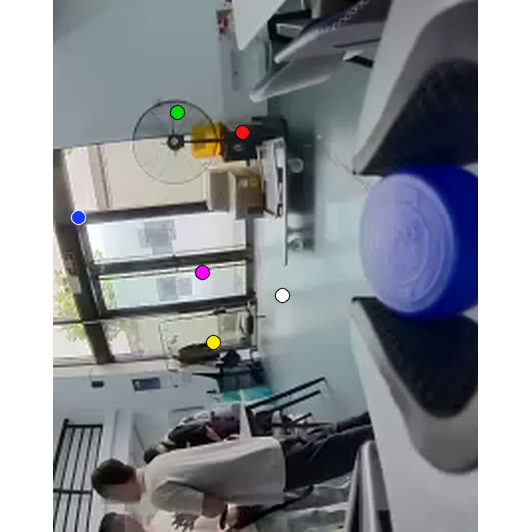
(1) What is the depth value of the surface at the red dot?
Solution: About 2.99 metres.
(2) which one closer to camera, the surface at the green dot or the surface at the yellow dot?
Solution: The surface at the green dot.
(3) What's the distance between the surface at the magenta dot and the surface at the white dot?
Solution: About 1.39 metres.
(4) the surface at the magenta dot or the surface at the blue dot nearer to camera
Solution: The surface at the blue dot.
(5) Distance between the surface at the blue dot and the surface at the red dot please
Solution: About 2.40 metres.
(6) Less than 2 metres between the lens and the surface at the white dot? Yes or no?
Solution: No.
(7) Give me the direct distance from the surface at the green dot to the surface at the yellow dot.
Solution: About 3.43 metres.
